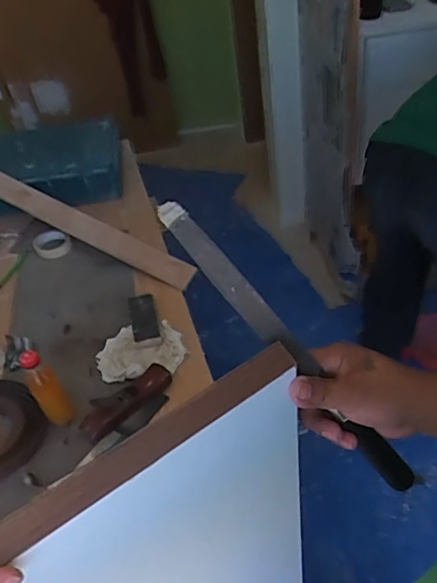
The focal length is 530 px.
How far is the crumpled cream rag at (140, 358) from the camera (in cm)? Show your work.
Endpoints: (96, 362), (186, 348)
Real size ≈ 19.7 cm
Size in the image = √((186 - 96)² + (362 - 348)²) = 91 px
Depth = focal length × real size / size in the image = 530 × 19.7 / 91 = 114.7 cm
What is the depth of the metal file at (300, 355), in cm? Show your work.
Endpoints: (162, 204), (409, 488)
Real size ≈ 29.9 cm
Size in the image = √((409 - 162)² + (488 - 204)²) = 376 px
Depth = focal length × real size / size in the image = 530 × 29.9 / 376 = 42.1 cm
